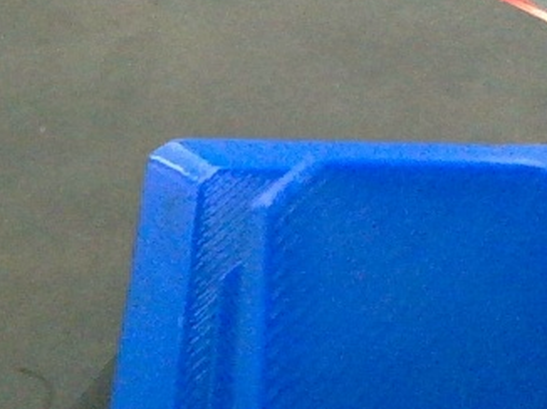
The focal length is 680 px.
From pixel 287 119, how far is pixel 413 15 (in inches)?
13.16

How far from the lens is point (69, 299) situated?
0.407 m

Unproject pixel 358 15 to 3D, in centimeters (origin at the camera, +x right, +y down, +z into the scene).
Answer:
(10.6, -23.7, 83.3)

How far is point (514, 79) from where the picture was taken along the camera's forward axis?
2.251ft

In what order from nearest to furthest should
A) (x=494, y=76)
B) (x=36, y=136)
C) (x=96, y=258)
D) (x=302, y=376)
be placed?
(x=302, y=376)
(x=96, y=258)
(x=36, y=136)
(x=494, y=76)

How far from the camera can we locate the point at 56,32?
765 millimetres

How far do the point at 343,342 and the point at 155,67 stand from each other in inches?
25.71

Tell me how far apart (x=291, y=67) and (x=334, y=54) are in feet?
0.196

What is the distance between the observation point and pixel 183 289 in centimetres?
7.3

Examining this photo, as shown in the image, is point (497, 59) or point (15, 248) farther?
point (497, 59)

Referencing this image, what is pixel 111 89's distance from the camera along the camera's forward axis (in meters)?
0.645

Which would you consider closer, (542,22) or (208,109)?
(208,109)

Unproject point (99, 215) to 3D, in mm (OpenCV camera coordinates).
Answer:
(-120, 7, 477)

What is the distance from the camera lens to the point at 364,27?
2.623 feet

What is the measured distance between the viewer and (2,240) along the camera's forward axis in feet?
1.482

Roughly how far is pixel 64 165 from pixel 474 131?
34.4 cm

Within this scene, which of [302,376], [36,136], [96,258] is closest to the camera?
[302,376]

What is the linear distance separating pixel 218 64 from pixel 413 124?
21.9 cm

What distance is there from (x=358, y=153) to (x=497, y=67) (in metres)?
0.690

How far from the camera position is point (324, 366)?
6.7 cm

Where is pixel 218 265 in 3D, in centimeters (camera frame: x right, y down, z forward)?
(-0.6, 0.6, 7.3)

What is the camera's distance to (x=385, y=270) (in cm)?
7.1

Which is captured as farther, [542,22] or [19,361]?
[542,22]
